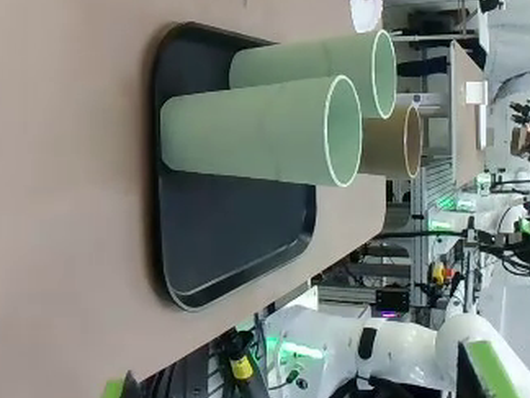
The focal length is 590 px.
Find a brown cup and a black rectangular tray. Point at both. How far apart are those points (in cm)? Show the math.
Brown cup: at (393, 138), depth ≈ 65.1 cm
Black rectangular tray: at (223, 231), depth ≈ 60.6 cm
Difference in the image plane ≈ 20.7 cm
Depth difference = 65.1 − 60.6 = 4.5 cm
Total distance = √(difference in the image plane² + depth difference²) = √(20.7² + 4.5²) = 21.2 cm
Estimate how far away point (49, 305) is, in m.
0.38
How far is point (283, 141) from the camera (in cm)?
43.5
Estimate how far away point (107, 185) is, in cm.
43.9
